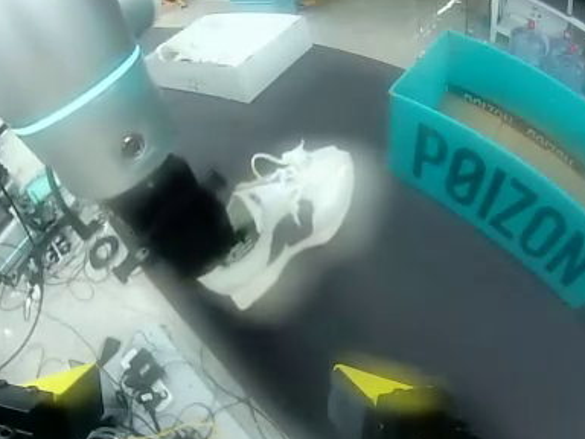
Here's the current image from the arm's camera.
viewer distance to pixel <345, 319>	16 inches
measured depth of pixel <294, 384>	14 inches
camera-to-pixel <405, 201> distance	19 inches
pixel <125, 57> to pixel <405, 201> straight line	17 inches
